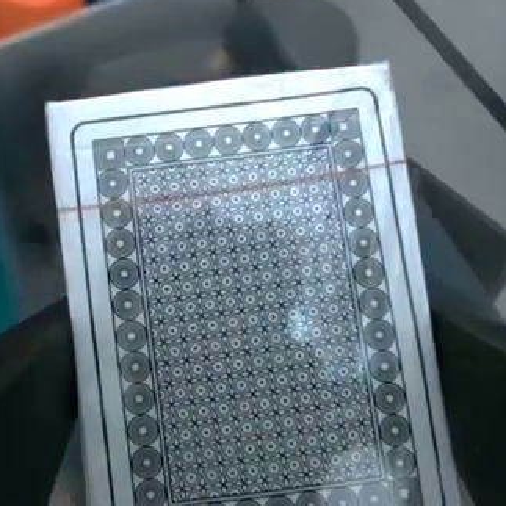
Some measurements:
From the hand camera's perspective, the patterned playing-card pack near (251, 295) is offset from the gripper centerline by 12 mm up.
